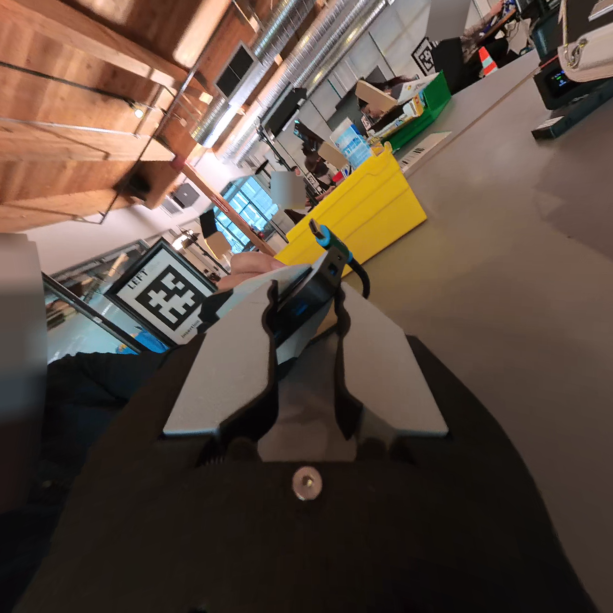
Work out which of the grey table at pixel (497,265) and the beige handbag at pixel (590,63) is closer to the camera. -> The beige handbag.
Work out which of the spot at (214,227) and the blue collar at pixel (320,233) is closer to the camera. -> The blue collar at pixel (320,233).
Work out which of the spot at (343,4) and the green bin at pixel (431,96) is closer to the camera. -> The green bin at pixel (431,96).
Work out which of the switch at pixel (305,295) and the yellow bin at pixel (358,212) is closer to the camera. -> The switch.
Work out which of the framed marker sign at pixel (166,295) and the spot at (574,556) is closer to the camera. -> The spot at (574,556).
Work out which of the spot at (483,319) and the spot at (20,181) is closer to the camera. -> The spot at (483,319).
